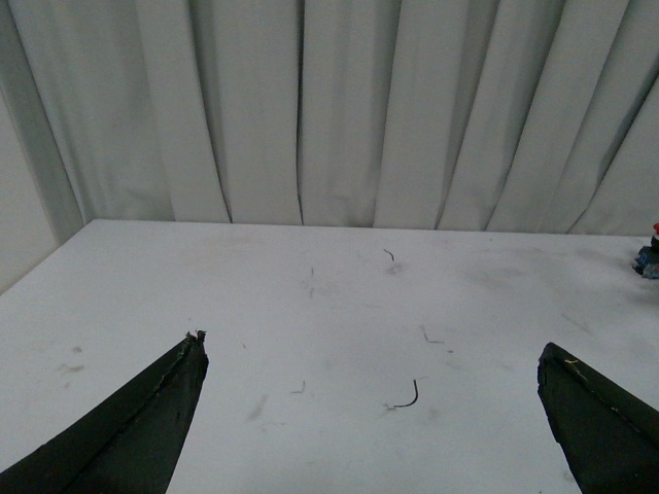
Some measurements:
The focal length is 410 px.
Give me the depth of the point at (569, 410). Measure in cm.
8.8
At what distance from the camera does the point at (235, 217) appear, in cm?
69.4
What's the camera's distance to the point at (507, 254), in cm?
64.7
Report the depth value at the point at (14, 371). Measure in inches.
16.5
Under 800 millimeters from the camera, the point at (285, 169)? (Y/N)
Y.
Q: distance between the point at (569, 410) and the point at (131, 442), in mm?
88
